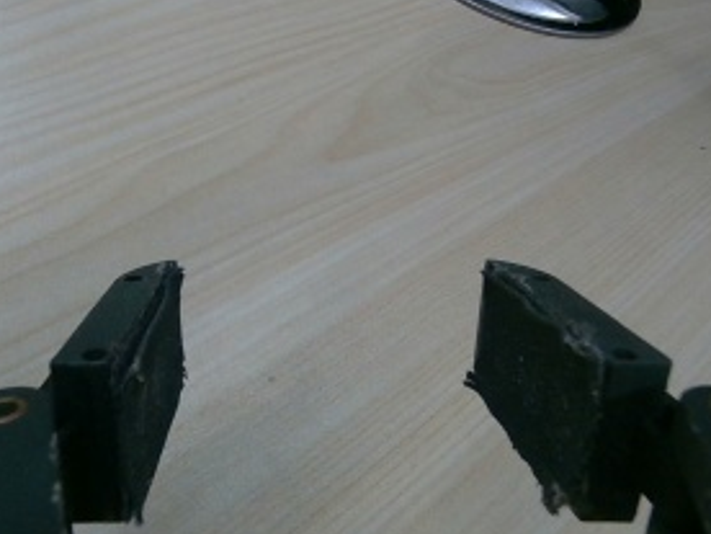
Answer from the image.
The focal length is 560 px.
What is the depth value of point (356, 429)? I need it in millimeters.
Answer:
154 millimeters
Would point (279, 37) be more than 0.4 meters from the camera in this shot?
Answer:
no
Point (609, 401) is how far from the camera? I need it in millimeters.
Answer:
74 millimeters
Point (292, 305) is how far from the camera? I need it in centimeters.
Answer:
16.9 centimeters
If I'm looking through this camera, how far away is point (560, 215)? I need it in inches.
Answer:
8.9 inches
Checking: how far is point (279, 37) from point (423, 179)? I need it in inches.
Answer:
3.7 inches
